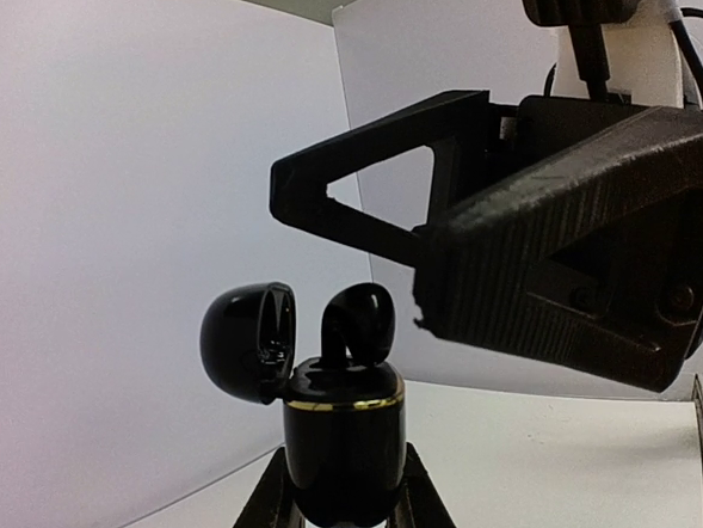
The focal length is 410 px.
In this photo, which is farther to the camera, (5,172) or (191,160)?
(191,160)

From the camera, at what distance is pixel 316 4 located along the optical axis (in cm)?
104.4

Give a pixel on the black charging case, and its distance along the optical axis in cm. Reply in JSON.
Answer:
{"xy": [345, 442], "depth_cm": 6.0}

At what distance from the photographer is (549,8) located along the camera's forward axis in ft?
0.312

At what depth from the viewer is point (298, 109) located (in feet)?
2.746

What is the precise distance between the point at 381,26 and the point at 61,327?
2.968ft

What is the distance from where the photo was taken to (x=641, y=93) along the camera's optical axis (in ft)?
0.324

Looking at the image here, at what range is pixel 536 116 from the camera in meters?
0.111

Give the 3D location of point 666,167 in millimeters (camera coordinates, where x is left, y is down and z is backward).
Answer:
(-51, -15, -51)

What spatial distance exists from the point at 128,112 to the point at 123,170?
3.72 inches

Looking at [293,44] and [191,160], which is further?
[293,44]

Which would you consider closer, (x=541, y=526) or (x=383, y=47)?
(x=541, y=526)

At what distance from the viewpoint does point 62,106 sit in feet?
1.497

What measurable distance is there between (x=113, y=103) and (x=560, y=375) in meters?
0.955

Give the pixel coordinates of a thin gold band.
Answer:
(345, 406)

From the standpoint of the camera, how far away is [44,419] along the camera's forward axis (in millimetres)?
423

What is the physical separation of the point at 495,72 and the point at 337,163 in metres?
0.782

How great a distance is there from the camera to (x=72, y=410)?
0.457m

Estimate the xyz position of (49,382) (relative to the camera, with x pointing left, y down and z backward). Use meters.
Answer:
(0.413, 0.166, -0.436)
